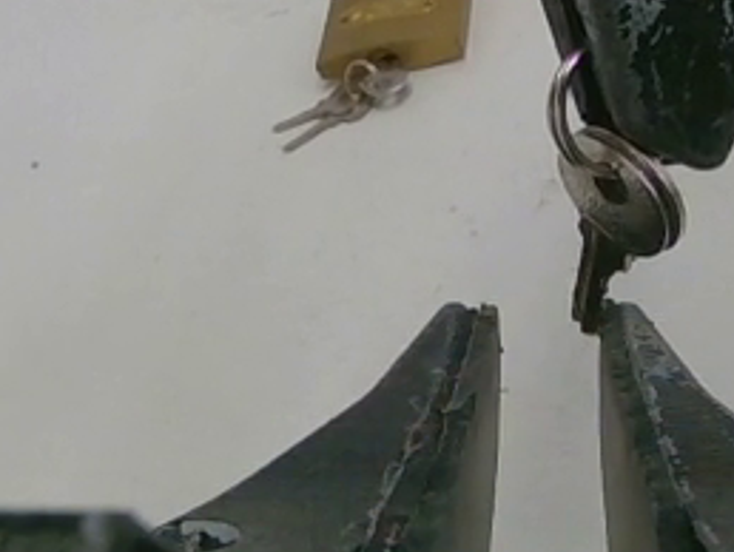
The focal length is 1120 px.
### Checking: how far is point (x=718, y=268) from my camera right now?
Roughly 361 mm.

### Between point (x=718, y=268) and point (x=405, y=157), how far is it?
Roughly 147 mm.

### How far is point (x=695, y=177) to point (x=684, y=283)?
Roughly 48 mm.

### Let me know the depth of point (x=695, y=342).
Roughly 349 mm.

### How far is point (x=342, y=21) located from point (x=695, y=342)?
Roughly 236 mm.

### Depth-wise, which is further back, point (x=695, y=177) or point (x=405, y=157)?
Point (x=405, y=157).

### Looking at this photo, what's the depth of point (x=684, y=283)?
Roughly 363 mm.

